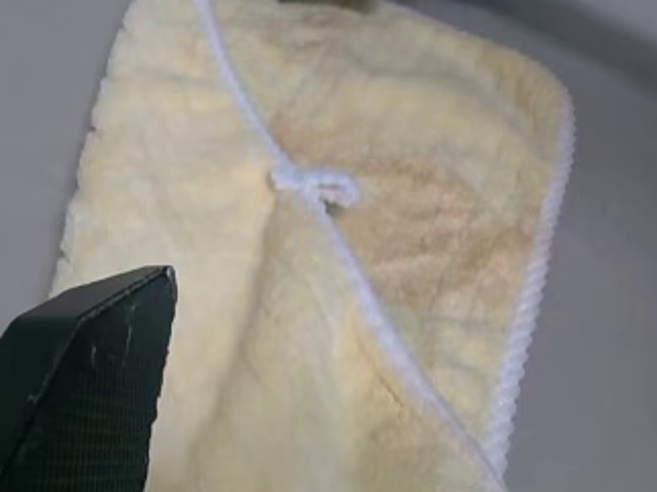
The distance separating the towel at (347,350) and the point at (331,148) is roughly 10.1 cm.
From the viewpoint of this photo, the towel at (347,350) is 23.3 cm away.
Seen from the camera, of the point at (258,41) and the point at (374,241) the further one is the point at (258,41).
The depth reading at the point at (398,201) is 29.2 cm.
